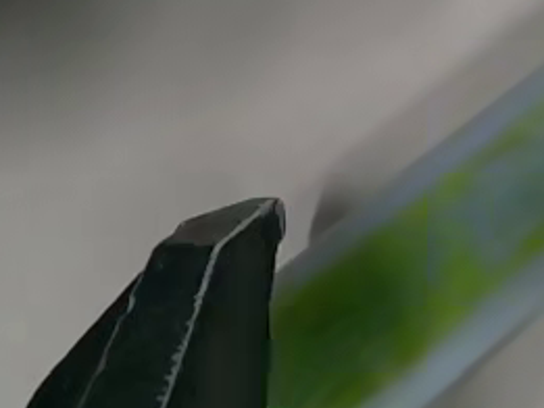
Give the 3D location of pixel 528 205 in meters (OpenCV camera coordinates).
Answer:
(0.034, 0.000, 0.105)

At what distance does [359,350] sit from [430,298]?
0.036ft

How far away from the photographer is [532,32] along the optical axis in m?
0.125

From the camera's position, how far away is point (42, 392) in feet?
0.227

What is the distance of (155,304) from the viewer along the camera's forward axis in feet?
0.242

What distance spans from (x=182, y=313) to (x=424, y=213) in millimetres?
45

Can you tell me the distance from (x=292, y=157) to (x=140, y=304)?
2.16 inches

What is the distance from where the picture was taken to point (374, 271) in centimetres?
10.6

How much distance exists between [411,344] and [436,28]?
5.3cm

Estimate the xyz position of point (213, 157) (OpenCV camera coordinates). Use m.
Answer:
(-0.008, -0.007, 0.124)

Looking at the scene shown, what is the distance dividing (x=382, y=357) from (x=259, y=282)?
0.80 inches

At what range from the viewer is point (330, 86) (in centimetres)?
12.7

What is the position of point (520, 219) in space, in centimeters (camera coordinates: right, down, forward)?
(3.2, 0.2, 10.5)

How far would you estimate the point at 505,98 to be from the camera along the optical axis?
111 millimetres

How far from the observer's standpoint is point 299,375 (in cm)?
10.4

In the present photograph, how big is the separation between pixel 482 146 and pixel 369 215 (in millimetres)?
18

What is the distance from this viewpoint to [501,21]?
127 mm

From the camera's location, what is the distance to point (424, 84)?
0.412ft
